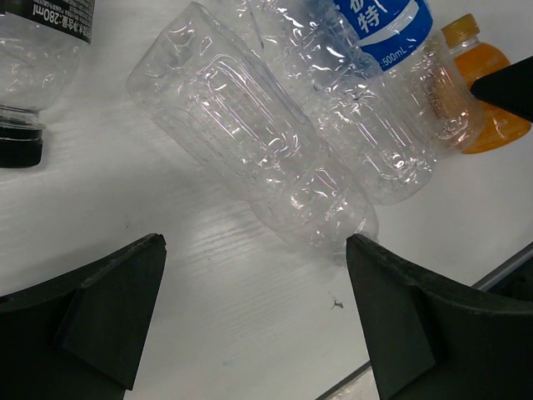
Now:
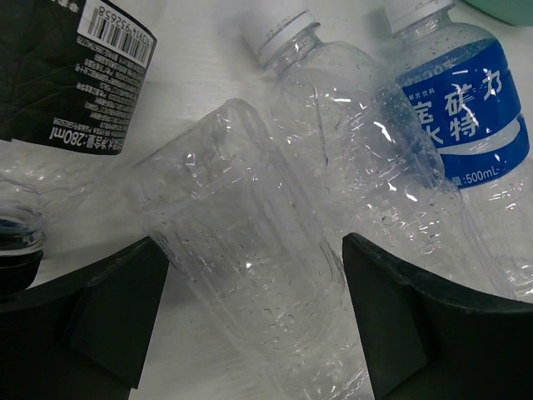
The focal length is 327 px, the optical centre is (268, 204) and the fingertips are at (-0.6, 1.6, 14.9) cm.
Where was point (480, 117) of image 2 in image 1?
[384, 3]
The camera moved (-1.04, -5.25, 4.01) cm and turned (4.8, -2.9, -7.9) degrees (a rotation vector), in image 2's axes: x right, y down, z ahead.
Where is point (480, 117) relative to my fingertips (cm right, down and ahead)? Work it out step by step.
Match in image 1: (384, 3)
Lens distortion: small
With the camera's turn undone = (384, 3) rotated by (-4.8, 2.9, 7.9) degrees = (422, 53)
Shift in y = 53 − 117 = -64 px
Pixels from centre = 53 − 204 = -151 px
Depth = (focal length × move down − pixels from centre × move ahead) / shift = (327 × (-5.25) − (-151) × 4.01) / (-64) = (-1716.75 − (-605.51)) / (-64) = -1111.24 / (-64) = 17.4 cm
Right of the camera = (x − centre x) × depth / focal length = (480 − 268) × 17.4 / 327 = 11.3 cm
Down from the camera = (y − centre y) × depth / focal length = (117 − 204) × 17.4 / 327 = -4.6 cm
Offset = (right, down, depth) − fingertips = (11.3, -4.6, 17.4) − (-0.6, 1.6, 14.9) = (11.9, -6.2, 2.5) cm
Between the fingers? no
